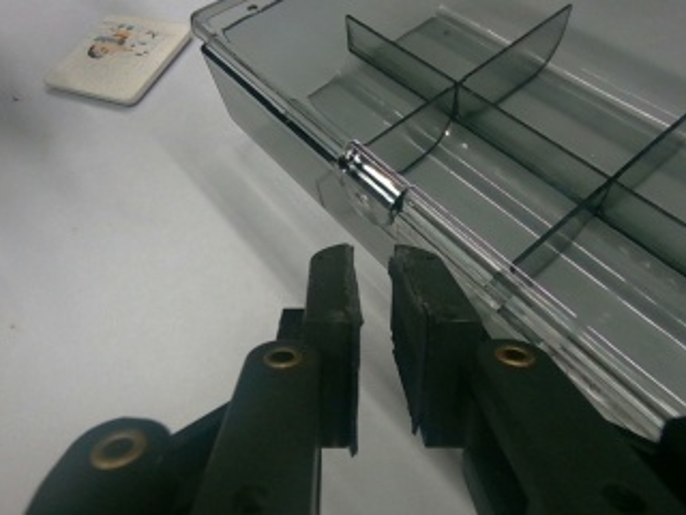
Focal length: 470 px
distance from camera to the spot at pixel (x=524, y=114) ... 0.182 meters
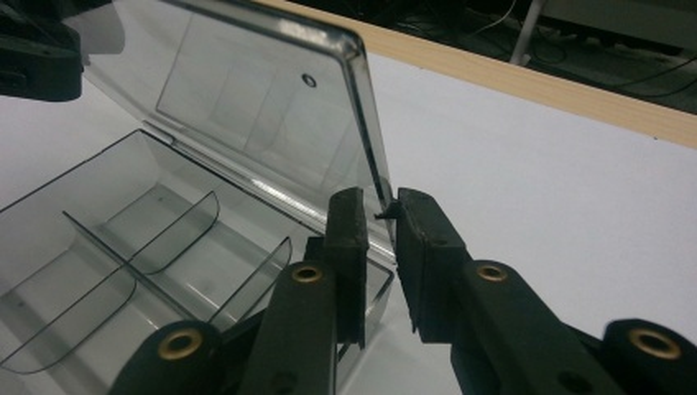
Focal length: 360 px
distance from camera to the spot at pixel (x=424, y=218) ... 0.088 meters
